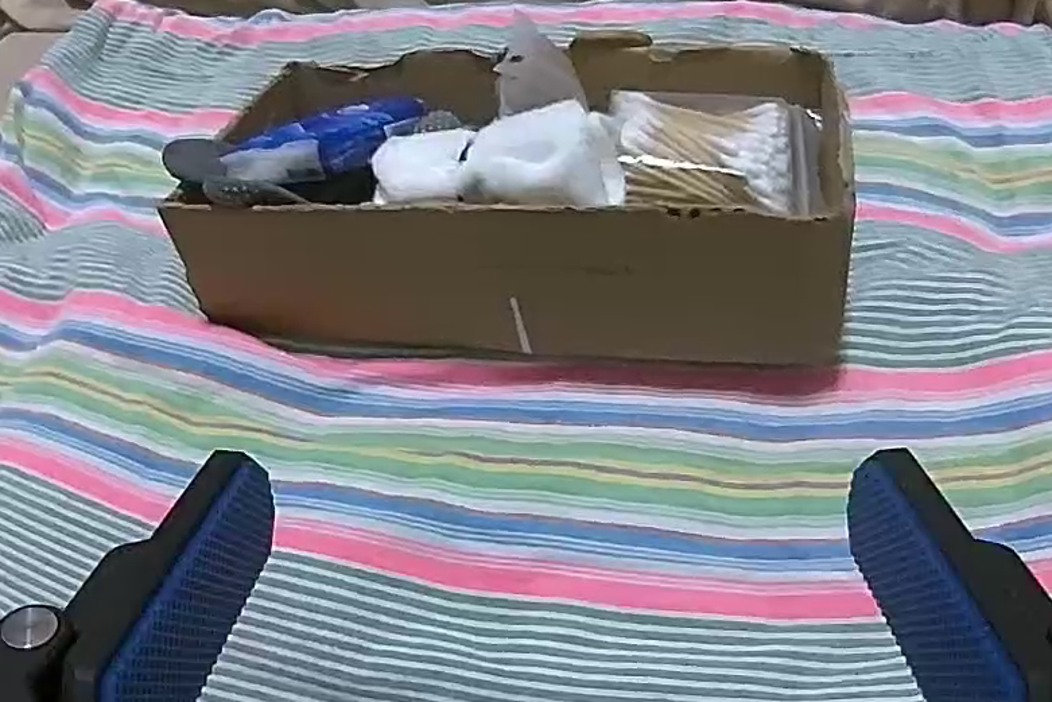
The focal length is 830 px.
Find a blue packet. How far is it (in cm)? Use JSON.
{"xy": [321, 146], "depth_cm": 29.2}
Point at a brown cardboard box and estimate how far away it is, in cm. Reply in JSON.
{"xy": [666, 286], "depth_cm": 26.7}
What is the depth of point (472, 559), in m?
0.250
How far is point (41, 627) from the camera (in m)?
0.068
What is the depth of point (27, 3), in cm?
72.7
